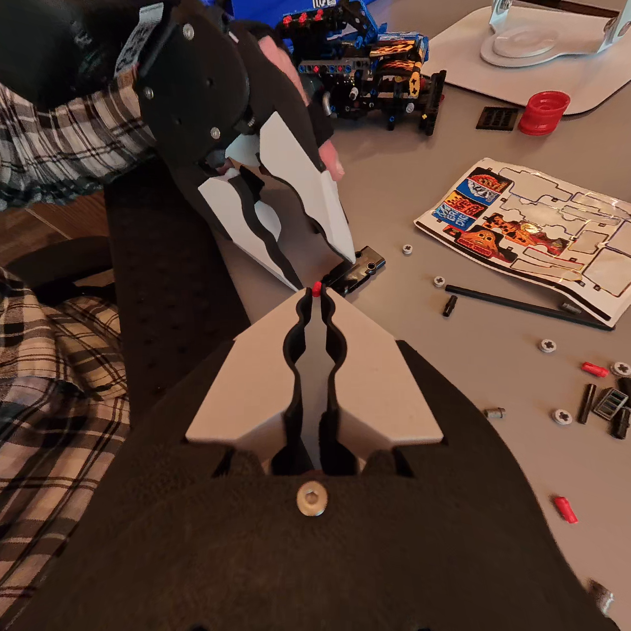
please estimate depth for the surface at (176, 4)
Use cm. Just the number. 13.0
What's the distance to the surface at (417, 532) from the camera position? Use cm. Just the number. 4.5
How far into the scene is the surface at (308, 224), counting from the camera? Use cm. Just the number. 25.5
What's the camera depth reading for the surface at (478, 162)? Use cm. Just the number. 24.4
